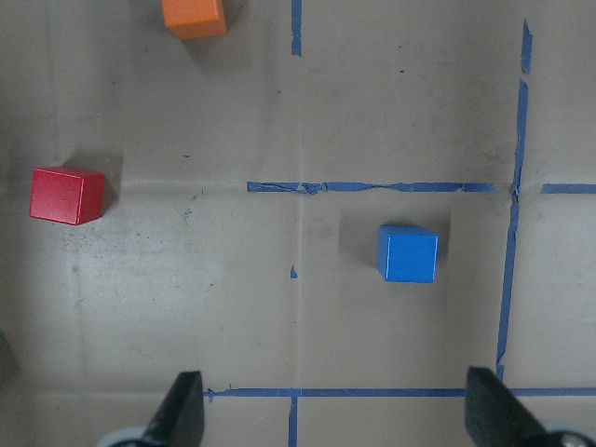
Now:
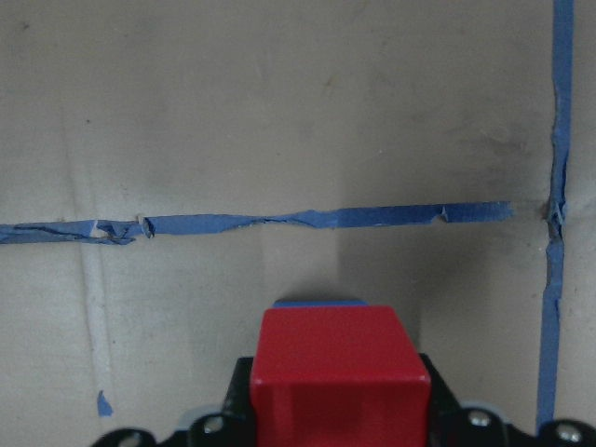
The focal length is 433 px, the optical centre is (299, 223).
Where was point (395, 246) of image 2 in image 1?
[439, 201]
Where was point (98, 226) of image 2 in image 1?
[301, 185]
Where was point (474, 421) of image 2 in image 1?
on the gripper
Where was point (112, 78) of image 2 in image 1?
[316, 118]
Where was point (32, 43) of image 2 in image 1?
[281, 100]
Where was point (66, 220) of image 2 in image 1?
[287, 181]
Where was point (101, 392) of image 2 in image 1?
[293, 266]
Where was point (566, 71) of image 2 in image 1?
[523, 124]
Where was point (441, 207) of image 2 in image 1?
[462, 184]
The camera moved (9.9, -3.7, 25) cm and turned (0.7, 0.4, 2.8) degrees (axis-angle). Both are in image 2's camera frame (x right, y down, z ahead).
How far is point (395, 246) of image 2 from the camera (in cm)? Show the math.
Same point in image 1: (439, 201)
Lens distortion: small
Corrected for the turn = (439, 201) rotated by (-0.7, -0.4, -2.8) degrees = (434, 200)
Disparity in y = 200 - 246 = -46 px
Pixels from centre = 200 - 223 = -23 px
Depth = (focal length * move down - pixels from centre * move ahead) / disparity = (433 * (-3.7) - (-23) * 25) / (-46) = (-1602.1 - (-575)) / (-46) = -1027.1 / (-46) = 22.3 cm
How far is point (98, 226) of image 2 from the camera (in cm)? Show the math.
Same point in image 1: (301, 185)
Lens distortion: small
Corrected for the turn = (301, 185) rotated by (-0.7, -0.4, -2.8) degrees = (296, 190)
Disparity in x = 296 - 98 = 198 px
Pixels from centre = 296 - 299 = -3 px
Depth = (focal length * move right - pixels from centre * move ahead) / disparity = (433 * 9.9 - (-3) * 25) / 198 = (4286.7 - (-75)) / 198 = 4361.7 / 198 = 22.0 cm
